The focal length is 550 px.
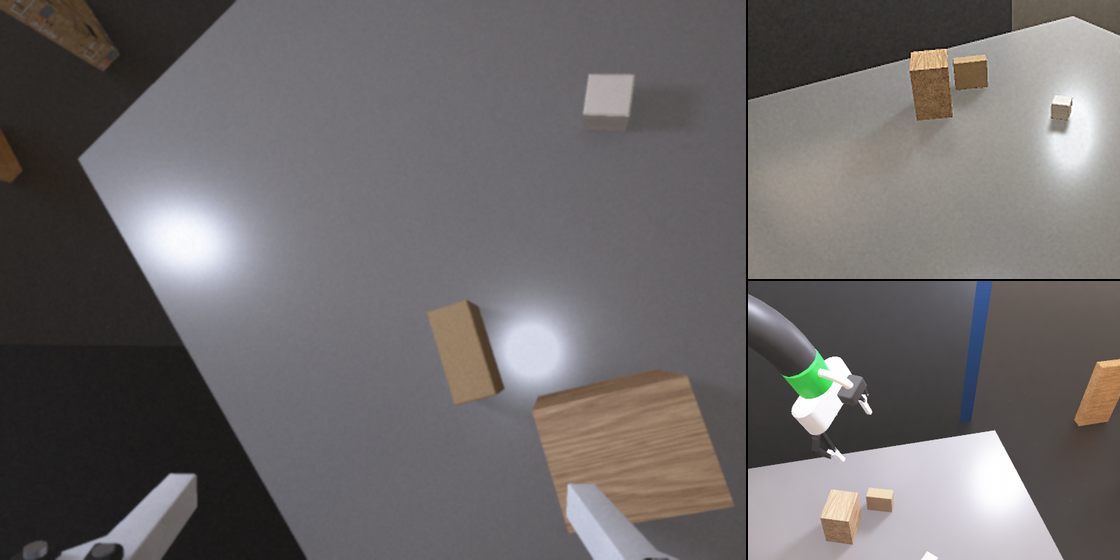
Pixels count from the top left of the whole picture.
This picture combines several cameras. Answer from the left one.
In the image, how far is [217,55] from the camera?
496mm

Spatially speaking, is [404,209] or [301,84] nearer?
[404,209]

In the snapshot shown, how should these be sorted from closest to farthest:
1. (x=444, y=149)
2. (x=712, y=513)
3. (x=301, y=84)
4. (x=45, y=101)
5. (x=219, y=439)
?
(x=712, y=513)
(x=444, y=149)
(x=301, y=84)
(x=219, y=439)
(x=45, y=101)

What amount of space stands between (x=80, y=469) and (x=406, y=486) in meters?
0.505

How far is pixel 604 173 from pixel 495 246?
0.288 feet

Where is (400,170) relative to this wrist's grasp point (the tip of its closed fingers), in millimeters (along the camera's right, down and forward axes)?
(19, -149, 264)

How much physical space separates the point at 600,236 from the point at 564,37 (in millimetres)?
150

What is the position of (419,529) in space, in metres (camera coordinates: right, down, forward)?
(0.033, 0.177, 0.389)

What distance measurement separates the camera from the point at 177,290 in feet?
1.573

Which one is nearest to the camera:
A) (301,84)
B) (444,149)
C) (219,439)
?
(444,149)

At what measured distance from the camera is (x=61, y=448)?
0.694 metres

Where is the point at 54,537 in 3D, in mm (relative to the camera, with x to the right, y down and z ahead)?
(-355, 286, 609)

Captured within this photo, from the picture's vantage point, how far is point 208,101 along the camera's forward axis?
1.617ft

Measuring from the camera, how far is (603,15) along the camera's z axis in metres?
0.391

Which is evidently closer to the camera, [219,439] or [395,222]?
[395,222]

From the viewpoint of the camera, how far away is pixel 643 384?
0.275 metres

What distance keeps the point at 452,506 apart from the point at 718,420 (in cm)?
17.9

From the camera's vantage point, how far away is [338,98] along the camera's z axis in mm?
451

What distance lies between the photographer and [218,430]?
985 millimetres

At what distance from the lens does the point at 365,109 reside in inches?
17.40

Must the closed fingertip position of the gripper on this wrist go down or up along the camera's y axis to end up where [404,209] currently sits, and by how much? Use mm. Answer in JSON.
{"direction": "up", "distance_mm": 118}

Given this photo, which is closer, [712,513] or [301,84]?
[712,513]

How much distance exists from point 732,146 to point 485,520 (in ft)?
0.972

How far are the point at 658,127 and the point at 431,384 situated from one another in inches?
9.27

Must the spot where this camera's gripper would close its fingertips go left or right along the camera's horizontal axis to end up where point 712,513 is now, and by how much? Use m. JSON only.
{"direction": "right", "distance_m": 0.205}

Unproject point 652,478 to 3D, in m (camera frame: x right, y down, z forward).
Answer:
(0.135, 0.096, 0.265)

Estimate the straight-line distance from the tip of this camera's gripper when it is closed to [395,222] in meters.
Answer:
0.282
